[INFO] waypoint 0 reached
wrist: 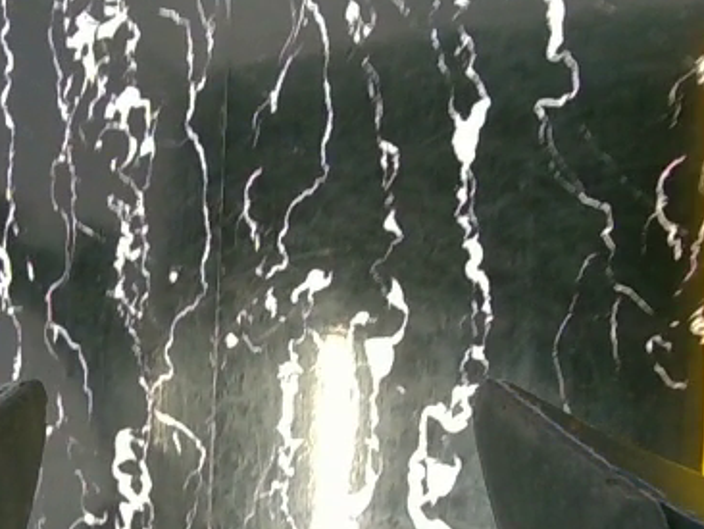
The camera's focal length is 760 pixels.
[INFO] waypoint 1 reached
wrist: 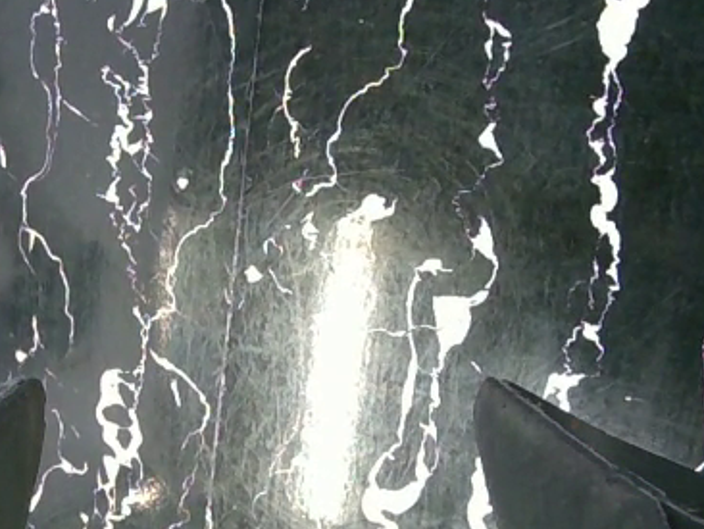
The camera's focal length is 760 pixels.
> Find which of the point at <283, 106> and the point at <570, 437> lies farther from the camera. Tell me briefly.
The point at <283, 106> is the farther one.
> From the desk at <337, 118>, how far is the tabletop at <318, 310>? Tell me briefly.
Just about 2.8 inches.
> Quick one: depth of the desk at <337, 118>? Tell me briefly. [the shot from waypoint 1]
About 11.0 inches from the camera.
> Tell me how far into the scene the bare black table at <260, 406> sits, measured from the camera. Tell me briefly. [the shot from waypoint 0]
Close to 14.9 inches.
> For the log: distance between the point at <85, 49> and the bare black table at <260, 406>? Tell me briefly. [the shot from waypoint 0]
It comes to 9.0 inches.
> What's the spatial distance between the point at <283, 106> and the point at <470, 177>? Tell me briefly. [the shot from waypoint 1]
It comes to 3.0 inches.
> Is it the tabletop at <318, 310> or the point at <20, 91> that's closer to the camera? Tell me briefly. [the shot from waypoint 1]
The tabletop at <318, 310> is closer to the camera.
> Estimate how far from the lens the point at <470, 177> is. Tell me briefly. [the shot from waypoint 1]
The point at <470, 177> sits about 10.4 inches away.
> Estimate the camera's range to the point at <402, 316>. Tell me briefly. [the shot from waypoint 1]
I'd estimate 10.9 inches.
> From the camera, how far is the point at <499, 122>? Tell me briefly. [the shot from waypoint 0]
The depth is 13.6 inches.
